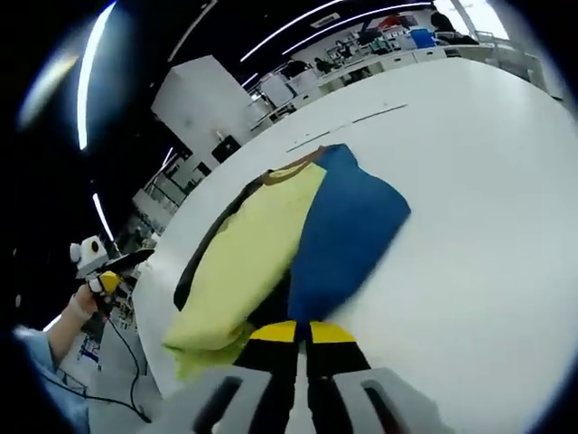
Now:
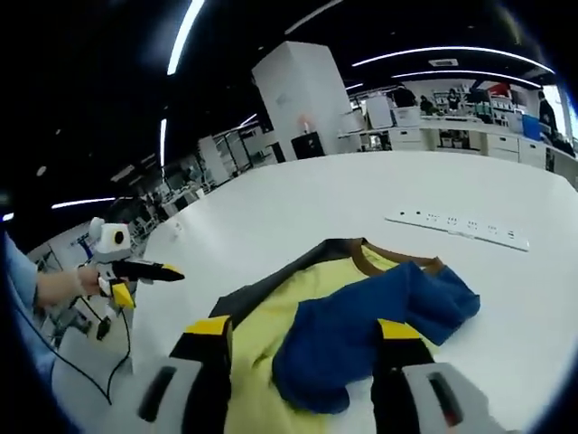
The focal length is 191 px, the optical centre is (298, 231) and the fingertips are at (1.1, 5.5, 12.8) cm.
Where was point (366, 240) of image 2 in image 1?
[271, 169]
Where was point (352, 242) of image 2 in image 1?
[262, 176]
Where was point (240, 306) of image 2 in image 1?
[198, 255]
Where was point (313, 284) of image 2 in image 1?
[243, 213]
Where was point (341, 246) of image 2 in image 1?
[256, 182]
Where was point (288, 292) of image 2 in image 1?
[228, 227]
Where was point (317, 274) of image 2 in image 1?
[244, 207]
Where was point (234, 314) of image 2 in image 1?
[192, 263]
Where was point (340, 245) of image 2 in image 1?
[255, 182]
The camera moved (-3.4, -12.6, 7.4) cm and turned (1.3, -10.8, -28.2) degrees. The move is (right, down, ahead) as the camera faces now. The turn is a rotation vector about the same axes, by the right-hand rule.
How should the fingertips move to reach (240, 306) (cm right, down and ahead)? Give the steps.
In image 1: (198, 255)
Lens distortion: too large to triangulate
Depth by eye ≈ 23.4 cm
Right of the camera ≈ -7.8 cm
Down from the camera ≈ 10.2 cm
From the fingertips = (right, down, depth) - fingertips = (-7.8, 10.2, 23.4) - (1.1, 5.5, 12.8) = (-8.9, 4.7, 10.6) cm
If I closed now, would that point be between the fingertips? no
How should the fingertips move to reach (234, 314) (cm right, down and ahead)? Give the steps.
In image 1: (192, 263)
Lens distortion: too large to triangulate
Depth by eye ≈ 22.2 cm
Right of the camera ≈ -8.4 cm
Down from the camera ≈ 10.8 cm
From the fingertips = (right, down, depth) - fingertips = (-8.4, 10.8, 22.2) - (1.1, 5.5, 12.8) = (-9.5, 5.3, 9.4) cm
If I closed now, would that point be between the fingertips? no
